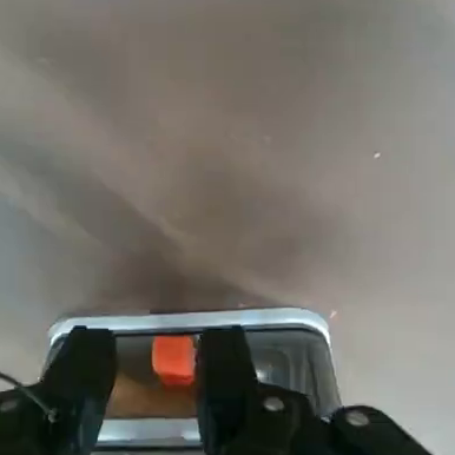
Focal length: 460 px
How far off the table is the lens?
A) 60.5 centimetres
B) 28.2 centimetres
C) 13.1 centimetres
C)
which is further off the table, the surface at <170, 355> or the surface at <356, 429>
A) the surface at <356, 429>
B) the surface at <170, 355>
A)
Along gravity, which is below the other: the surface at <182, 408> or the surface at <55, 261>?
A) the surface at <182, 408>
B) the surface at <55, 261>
B)
